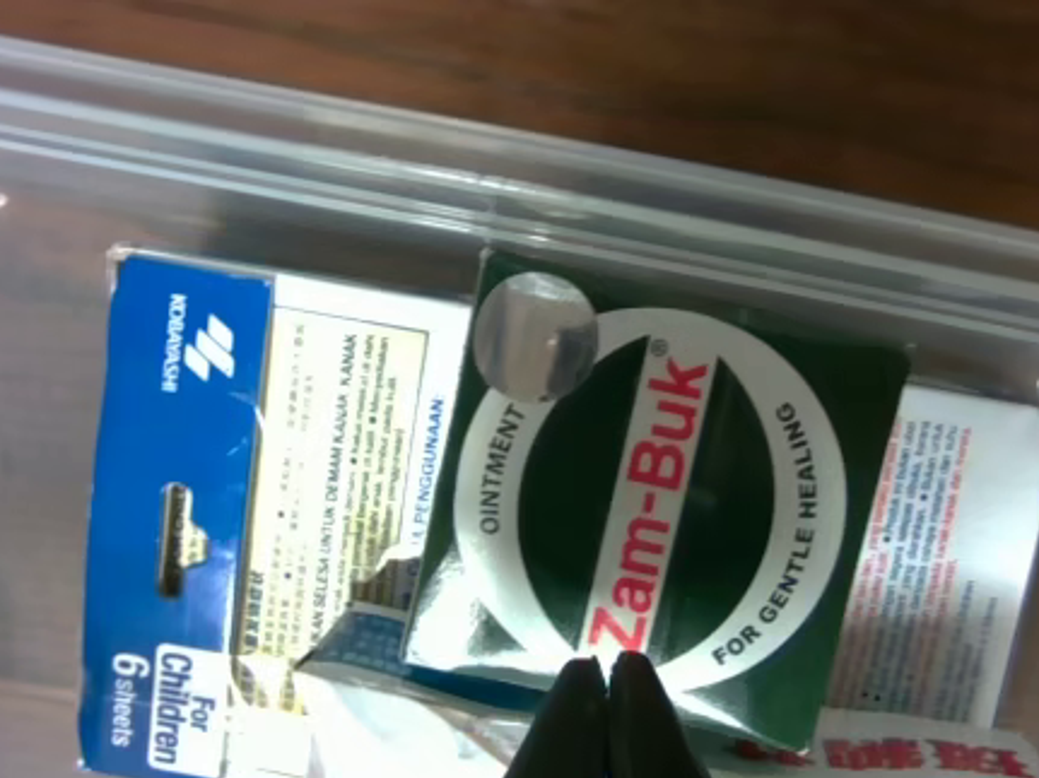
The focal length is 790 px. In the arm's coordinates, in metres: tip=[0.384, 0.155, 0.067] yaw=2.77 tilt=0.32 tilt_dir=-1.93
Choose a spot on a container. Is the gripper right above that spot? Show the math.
Container: pixel (30, 155)
Going straight down, the gripper lands at: (605, 654)
Error right in the image ≈ -0.121 m
Error up in the image ≈ 0.084 m
Image right, in the arm's axes = (cos(yaw), sin(yaw)) = (cos(2.77), sin(2.77)) = (-0.932, 0.363)
Image up, in the arm's axes = (-sin(yaw), cos(yaw)) = (-0.363, -0.932)
Move = error right × image right + error up × image up = -0.121 × (-0.932, 0.363) + 0.084 × (-0.363, -0.932) = (0.082, -0.122) m
Target = tip + move = (0.384, 0.155) + (0.082, -0.122) = (0.466, 0.033) m
Length of the move = √(0.082² + (-0.122)²) = 0.147 m
Lined up (within 0.02 m)? 0.147 ≥ 0.02, so no
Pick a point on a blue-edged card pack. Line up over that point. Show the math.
Blue-edged card pack: pixel (283, 372)
Going straight down, the gripper lands at: (605, 654)
Error right in the image ≈ -0.056 m
Error up in the image ≈ 0.040 m
Image right, in the arm's axes = (cos(yaw), sin(yaw)) = (cos(2.77), sin(2.77)) = (-0.932, 0.363)
Image up, in the arm's axes = (-sin(yaw), cos(yaw)) = (-0.363, -0.932)
Move = error right × image right + error up × image up = -0.056 × (-0.932, 0.363) + 0.040 × (-0.363, -0.932) = (0.038, -0.058) m
Target = tip + move = (0.384, 0.155) + (0.038, -0.058) = (0.422, 0.097) m
Length of the move = √(0.038² + (-0.058)²) = 0.069 m
Lined up before the move (within 0.02 m)? 0.069 ≥ 0.02, so no
